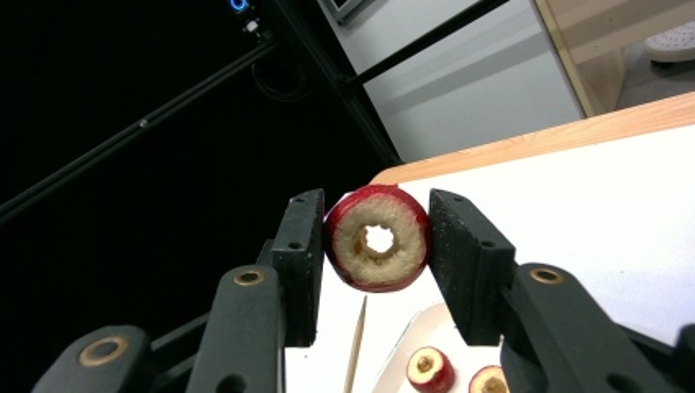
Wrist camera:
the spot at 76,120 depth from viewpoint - 106 cm
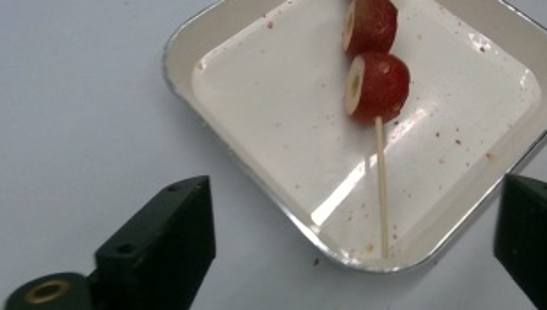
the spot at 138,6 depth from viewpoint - 22 cm
